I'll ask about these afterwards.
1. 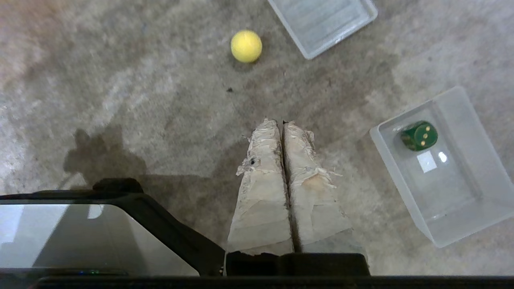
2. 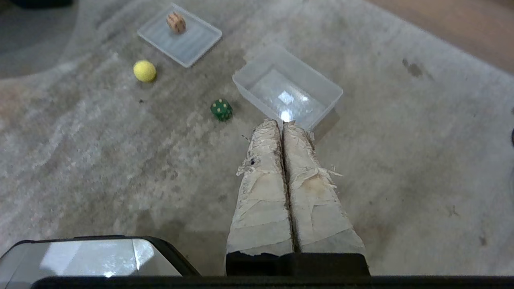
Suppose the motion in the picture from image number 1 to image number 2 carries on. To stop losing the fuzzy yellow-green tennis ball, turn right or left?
Left
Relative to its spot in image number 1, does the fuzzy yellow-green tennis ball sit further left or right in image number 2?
Left
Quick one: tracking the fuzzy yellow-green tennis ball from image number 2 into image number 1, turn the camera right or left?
Right
